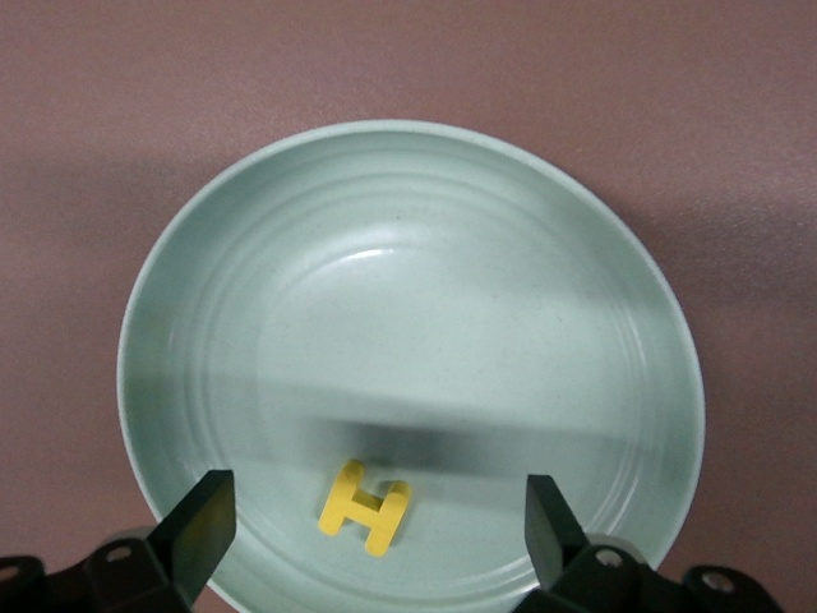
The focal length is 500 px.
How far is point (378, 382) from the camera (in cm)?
18.9
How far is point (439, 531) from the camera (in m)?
0.20
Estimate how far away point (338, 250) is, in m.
0.18
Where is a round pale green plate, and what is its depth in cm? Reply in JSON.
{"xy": [401, 296], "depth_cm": 18.0}
